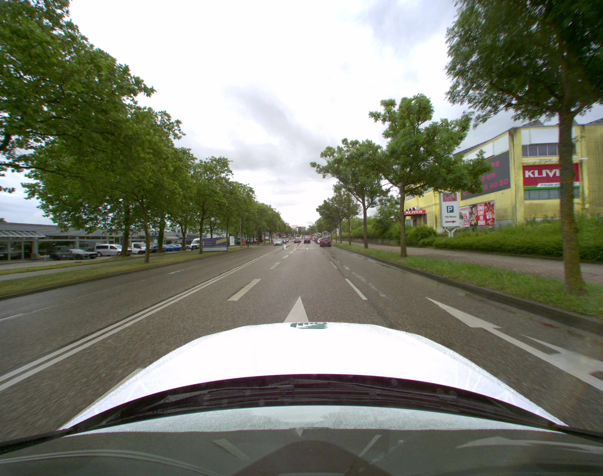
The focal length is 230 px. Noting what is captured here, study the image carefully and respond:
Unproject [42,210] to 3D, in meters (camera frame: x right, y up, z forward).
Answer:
(-21.42, 2.13, 18.39)

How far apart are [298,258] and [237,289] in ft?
34.0

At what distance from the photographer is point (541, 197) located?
2320cm

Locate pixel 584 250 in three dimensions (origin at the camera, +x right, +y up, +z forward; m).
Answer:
(11.31, -0.55, 9.17)

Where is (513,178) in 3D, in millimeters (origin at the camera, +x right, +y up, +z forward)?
(21352, 5911, 23175)

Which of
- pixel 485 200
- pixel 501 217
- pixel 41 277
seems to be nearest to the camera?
pixel 41 277

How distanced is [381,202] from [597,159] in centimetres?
2322

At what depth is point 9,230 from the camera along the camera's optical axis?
24.7 meters

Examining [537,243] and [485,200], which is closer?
[537,243]

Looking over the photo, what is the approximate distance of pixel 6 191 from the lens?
10619 millimetres

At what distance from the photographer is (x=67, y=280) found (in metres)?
10.1

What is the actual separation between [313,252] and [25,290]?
1942cm

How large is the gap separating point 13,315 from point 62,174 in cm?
971

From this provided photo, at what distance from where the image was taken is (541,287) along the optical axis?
5083mm

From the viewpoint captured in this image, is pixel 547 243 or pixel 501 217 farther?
pixel 501 217

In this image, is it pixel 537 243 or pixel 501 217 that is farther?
pixel 501 217

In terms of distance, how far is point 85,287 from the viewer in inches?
355

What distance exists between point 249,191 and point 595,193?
41484 millimetres

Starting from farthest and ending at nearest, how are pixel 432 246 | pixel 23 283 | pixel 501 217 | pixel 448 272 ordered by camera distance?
pixel 501 217
pixel 432 246
pixel 23 283
pixel 448 272

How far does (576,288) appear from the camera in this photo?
15.4 ft

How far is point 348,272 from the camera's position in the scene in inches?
403

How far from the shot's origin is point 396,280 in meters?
7.91

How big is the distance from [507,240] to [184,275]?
17532mm
